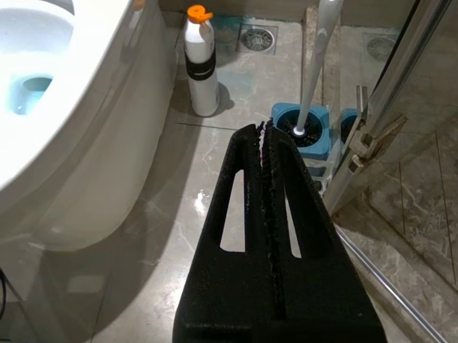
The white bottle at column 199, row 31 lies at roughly 0.68 m from the camera.
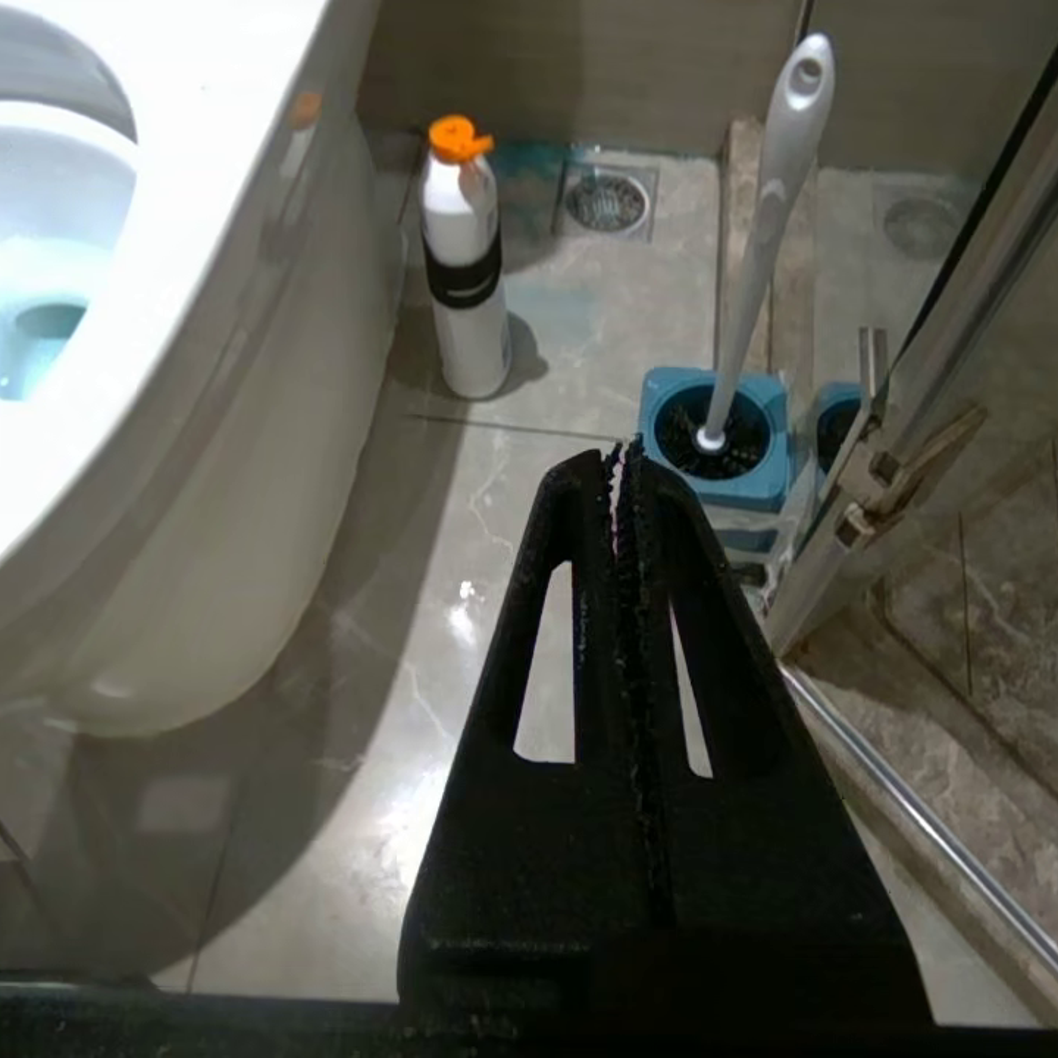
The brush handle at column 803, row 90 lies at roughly 0.42 m from the camera.
